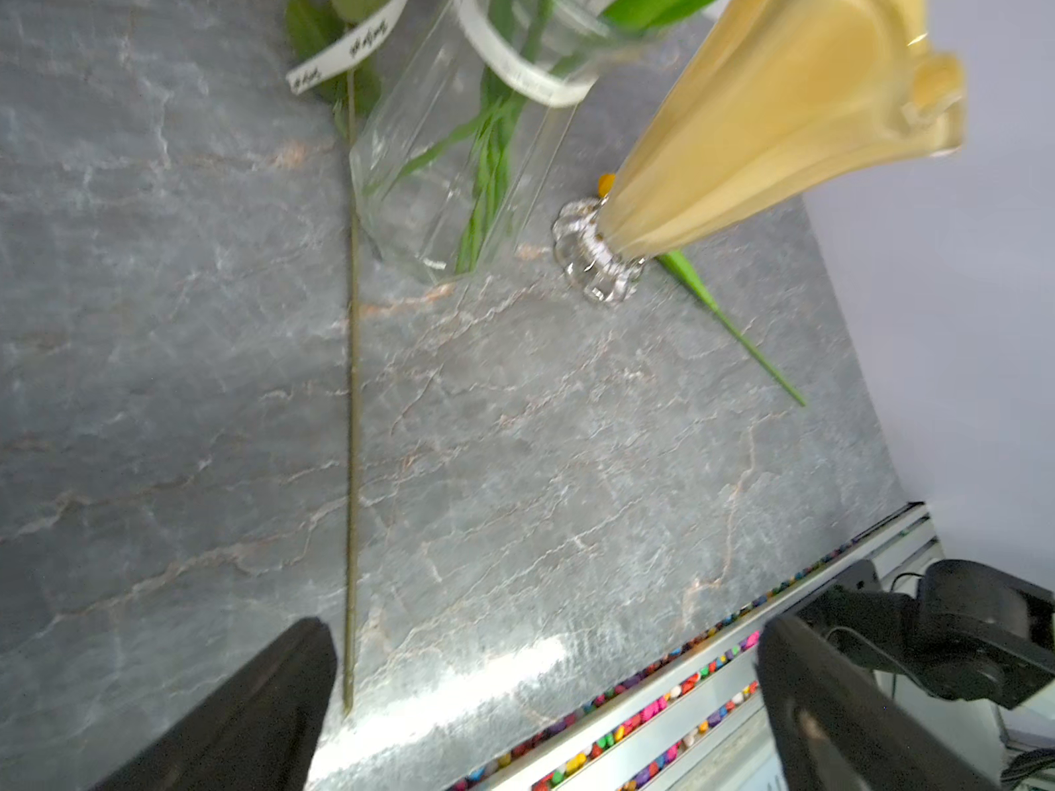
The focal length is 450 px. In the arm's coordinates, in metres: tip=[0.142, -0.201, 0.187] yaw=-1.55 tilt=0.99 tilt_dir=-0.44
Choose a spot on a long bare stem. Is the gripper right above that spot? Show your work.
Long bare stem: pixel (355, 409)
Where the gripper would land: (355, 605)
Offset right in the image: about -0.013 m
Offset up in the image: about 0.094 m
Image right, in the arm's axes = (cos(yaw), sin(yaw)) = (cos(-1.55), sin(-1.55)) = (0.021, -1.000)
Image up, in the arm's axes = (-sin(yaw), cos(yaw)) = (1.000, 0.021)
Move = offset right * image right + offset up * image up = -0.013 * (0.021, -1.000) + 0.094 * (1.000, 0.021) = (0.094, 0.015) m
Goal = tip + move = (0.142, -0.201) + (0.094, 0.015) = (0.236, -0.186) m
Length of the move = sqrt(0.094^2 + 0.015^2) = 0.095 m
Lined up (within 0.02 m)? 0.095 >= 0.02, so no
